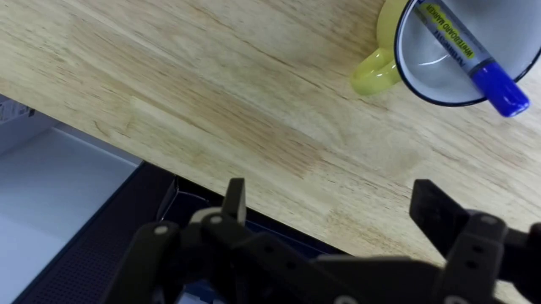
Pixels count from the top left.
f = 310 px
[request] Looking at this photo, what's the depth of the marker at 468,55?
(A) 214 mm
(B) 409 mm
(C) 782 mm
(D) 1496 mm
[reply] (A) 214 mm
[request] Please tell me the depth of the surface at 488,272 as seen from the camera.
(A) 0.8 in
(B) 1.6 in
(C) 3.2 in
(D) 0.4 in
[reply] (C) 3.2 in
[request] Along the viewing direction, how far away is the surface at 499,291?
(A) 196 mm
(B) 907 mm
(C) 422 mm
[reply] (C) 422 mm
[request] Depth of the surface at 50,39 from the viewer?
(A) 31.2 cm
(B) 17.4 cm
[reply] (A) 31.2 cm
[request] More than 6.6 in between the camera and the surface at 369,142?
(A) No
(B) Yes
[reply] (B) Yes
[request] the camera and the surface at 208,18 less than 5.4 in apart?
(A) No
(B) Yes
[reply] (A) No
